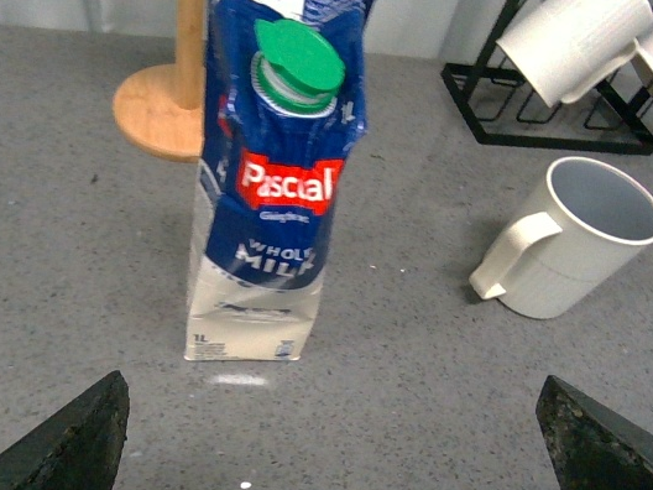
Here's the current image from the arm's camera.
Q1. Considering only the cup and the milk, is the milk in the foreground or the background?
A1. the foreground

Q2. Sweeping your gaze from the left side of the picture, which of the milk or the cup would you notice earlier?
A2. the milk

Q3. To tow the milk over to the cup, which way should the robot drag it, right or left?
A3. right

